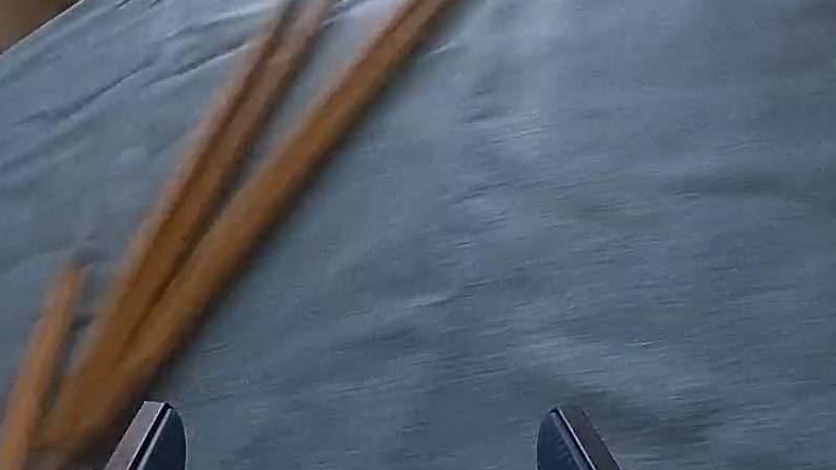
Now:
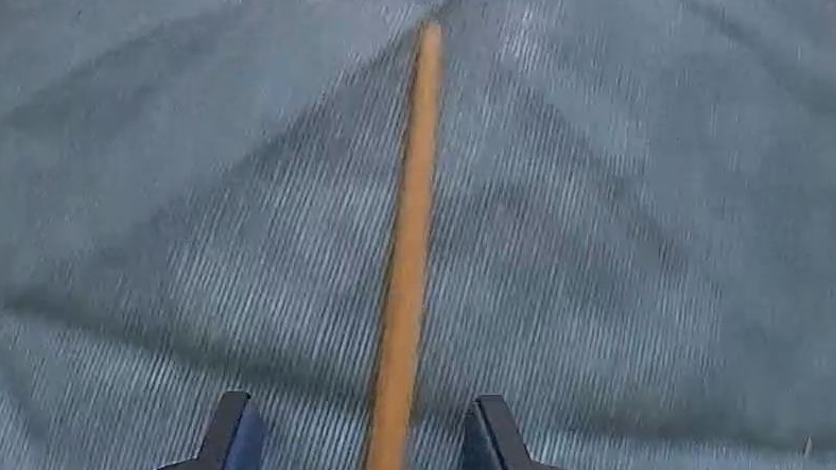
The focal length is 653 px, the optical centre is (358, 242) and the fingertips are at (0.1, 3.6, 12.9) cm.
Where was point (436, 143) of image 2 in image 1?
out of view
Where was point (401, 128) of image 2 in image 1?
out of view
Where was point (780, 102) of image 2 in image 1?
[826, 224]
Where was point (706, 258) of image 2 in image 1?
[825, 456]
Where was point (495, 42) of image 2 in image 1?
[516, 352]
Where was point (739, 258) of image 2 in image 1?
out of view
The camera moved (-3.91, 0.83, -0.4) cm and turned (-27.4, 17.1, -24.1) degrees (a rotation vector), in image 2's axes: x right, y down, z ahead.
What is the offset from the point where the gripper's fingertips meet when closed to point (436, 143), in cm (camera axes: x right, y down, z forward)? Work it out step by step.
Same point in image 1: out of view, so can't triangulate
Depth ~ 14.1 cm
Right of the camera = (x - centre x) * depth / focal length = (436 - 358) * 14.1 / 653 = 1.7 cm
Down from the camera = (y - centre y) * depth / focal length = (143 - 242) * 14.1 / 653 = -2.1 cm
Offset = (right, down, depth) - fingertips = (1.7, -2.1, 14.1) - (0.1, 3.6, 12.9) = (1.6, -5.7, 1.2) cm
Would closing now pinch that exact spot? no
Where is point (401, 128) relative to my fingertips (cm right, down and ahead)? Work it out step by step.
Same point in image 1: out of view, so can't triangulate
Depth ~ 14.2 cm
Right of the camera = (x - centre x) * depth / focal length = (401 - 358) * 14.2 / 653 = 0.9 cm
Down from the camera = (y - centre y) * depth / focal length = (128 - 242) * 14.2 / 653 = -2.5 cm
Offset = (right, down, depth) - fingertips = (0.9, -2.5, 14.2) - (0.1, 3.6, 12.9) = (0.8, -6.1, 1.3) cm
Would closing now pinch that exact spot? no
